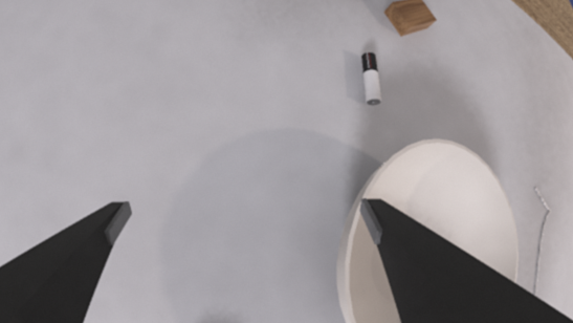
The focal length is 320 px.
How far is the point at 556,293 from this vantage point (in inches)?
12.91

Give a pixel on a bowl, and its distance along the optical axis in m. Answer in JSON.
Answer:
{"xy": [440, 203], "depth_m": 0.268}

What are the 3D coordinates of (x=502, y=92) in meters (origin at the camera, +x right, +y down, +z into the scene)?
(0.303, -0.093, 0.370)

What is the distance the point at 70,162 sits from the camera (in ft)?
0.638

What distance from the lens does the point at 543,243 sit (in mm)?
333

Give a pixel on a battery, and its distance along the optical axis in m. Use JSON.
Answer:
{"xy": [371, 79], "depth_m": 0.277}

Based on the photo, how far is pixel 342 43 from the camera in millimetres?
294

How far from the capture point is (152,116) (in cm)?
22.2

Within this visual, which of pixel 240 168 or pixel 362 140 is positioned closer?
pixel 240 168

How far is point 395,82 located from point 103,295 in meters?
0.316

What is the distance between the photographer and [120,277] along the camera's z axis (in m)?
0.189

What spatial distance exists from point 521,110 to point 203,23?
1.439 feet

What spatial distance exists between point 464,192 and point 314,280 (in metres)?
0.155

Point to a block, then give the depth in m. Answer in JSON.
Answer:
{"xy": [410, 16], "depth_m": 0.312}

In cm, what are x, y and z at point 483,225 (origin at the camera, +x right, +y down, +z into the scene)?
(18.4, 6.1, 25.5)

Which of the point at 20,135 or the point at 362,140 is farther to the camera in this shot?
the point at 362,140

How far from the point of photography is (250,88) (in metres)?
0.252

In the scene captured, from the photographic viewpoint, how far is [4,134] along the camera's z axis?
7.06 inches

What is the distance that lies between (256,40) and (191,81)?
2.77 inches
